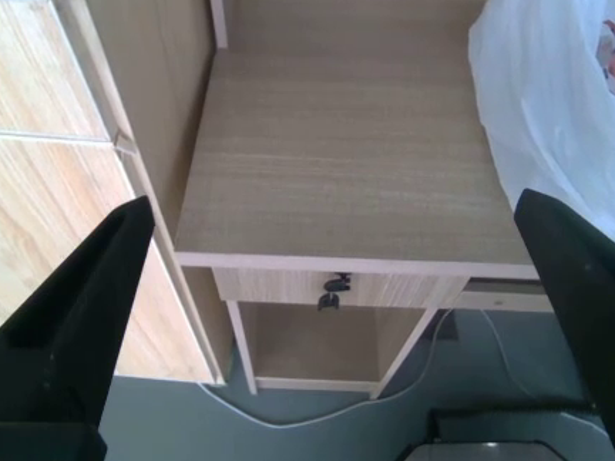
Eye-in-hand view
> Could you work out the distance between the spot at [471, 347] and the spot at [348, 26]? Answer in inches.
about 31.8 inches
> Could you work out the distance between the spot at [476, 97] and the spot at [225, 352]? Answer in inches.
about 27.0 inches
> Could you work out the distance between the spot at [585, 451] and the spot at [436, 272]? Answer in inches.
about 33.1 inches
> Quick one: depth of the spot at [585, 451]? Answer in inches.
about 40.8 inches
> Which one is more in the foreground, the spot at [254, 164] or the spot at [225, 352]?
the spot at [254, 164]
